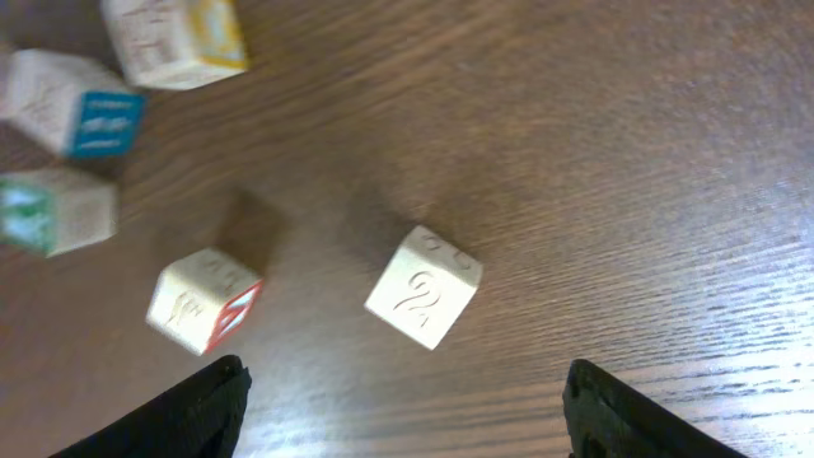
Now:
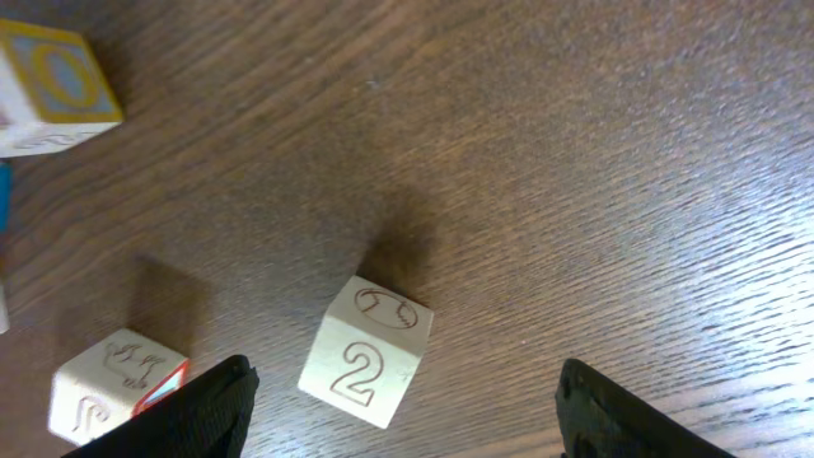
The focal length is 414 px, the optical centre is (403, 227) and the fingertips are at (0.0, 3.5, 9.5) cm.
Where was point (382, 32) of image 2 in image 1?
[478, 24]
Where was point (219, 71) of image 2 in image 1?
[334, 39]
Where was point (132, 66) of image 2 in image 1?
[263, 25]
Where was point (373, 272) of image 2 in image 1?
[435, 224]
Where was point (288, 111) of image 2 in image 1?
[386, 79]
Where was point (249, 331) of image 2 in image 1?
[320, 263]
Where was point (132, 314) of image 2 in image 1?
[222, 236]
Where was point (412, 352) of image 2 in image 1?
[466, 287]
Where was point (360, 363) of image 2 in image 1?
[422, 290]
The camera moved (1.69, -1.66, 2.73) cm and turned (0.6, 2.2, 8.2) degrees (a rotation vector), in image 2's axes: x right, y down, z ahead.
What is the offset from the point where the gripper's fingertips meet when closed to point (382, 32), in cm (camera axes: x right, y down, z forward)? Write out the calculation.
In image 1: (478, 24)
Lens distortion: small
With the camera's turn undone = (478, 24) rotated by (-0.6, -2.2, -8.2) degrees = (432, 23)
Parallax in x = 432 - 382 = 50 px
Pixels from centre = 432 - 403 = 29 px
Depth = (focal length * move right - pixels from centre * move ahead) / parallax = (414 * 1.69 - 29 * 2.73) / 50 = (699.66 - 79.17) / 50 = 620.49 / 50 = 12.4 cm
Right of the camera = (x - centre x) * depth / focal length = (382 - 403) * 12.4 / 414 = -0.6 cm
Down from the camera = (y - centre y) * depth / focal length = (32 - 227) * 12.4 / 414 = -5.8 cm
Offset = (right, down, depth) - fingertips = (-0.6, -5.8, 12.4) - (0.0, 3.5, 9.5) = (-0.6, -9.3, 2.9) cm
Between the fingers? no
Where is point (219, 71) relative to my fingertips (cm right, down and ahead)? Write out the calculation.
In image 1: (334, 39)
Lens distortion: small
With the camera's turn undone = (334, 39) rotated by (-0.6, -2.2, -8.2) degrees = (292, 56)
Parallax in x = 292 - 219 = 73 px
Pixels from centre = 292 - 403 = -111 px
Depth = (focal length * move right - pixels from centre * move ahead) / parallax = (414 * 1.69 - (-111) * 2.73) / 73 = (699.66 - (-303.03)) / 73 = 1002.69 / 73 = 13.7 cm
Right of the camera = (x - centre x) * depth / focal length = (219 - 403) * 13.7 / 414 = -6.1 cm
Down from the camera = (y - centre y) * depth / focal length = (71 - 227) * 13.7 / 414 = -5.2 cm
Offset = (right, down, depth) - fingertips = (-6.1, -5.2, 13.7) - (0.0, 3.5, 9.5) = (-6.1, -8.7, 4.2) cm
Between the fingers? no
